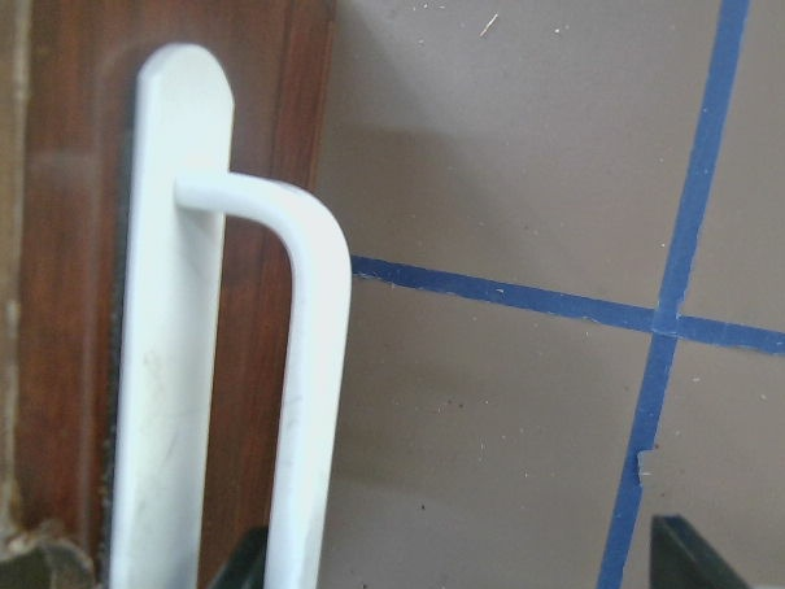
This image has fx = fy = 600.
Q1. Does the white handle located at (186, 103) lie left or right of the jaws?
[A] left
[B] right
A1. [A]

Q2. Tell me whether the white handle located at (186, 103) is above or below the gripper axis in the wrist view, and how far.
[A] up 0.10 m
[B] down 0.10 m
A2. [A]

